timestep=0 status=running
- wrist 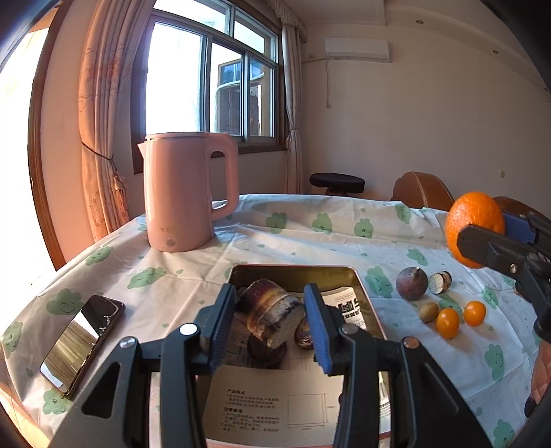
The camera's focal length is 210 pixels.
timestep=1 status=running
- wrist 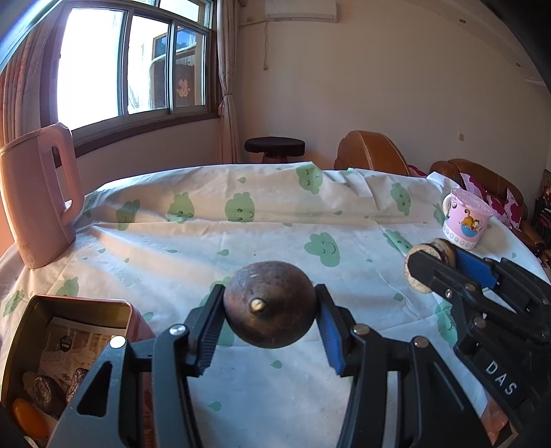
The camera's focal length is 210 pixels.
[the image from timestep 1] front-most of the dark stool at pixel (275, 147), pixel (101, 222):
Pixel (101, 222)
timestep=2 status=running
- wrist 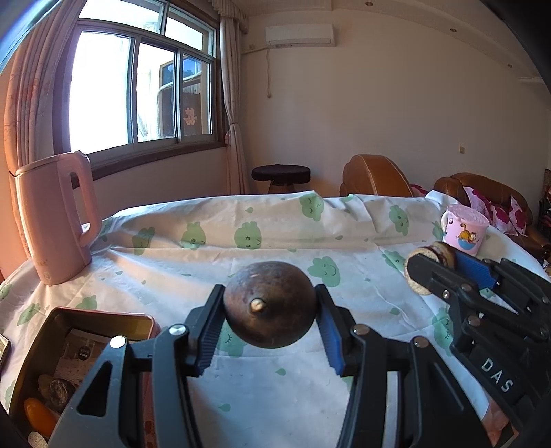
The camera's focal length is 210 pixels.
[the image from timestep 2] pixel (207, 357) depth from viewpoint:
7.4cm
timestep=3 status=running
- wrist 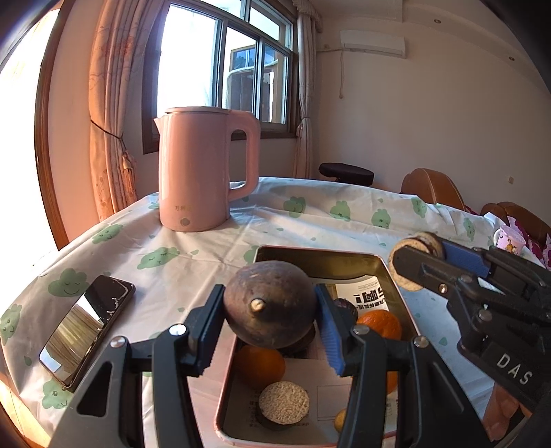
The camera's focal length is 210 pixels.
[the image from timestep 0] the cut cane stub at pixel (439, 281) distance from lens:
23.7cm
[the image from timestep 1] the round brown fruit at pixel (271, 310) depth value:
8.7cm
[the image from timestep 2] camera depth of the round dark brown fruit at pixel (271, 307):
8.7cm
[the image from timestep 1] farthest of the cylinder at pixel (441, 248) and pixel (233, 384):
Pixel (233, 384)
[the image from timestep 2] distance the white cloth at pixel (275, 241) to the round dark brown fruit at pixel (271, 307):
25.0cm
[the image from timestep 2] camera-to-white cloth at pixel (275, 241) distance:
33.7cm
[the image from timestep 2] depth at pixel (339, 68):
172.7cm
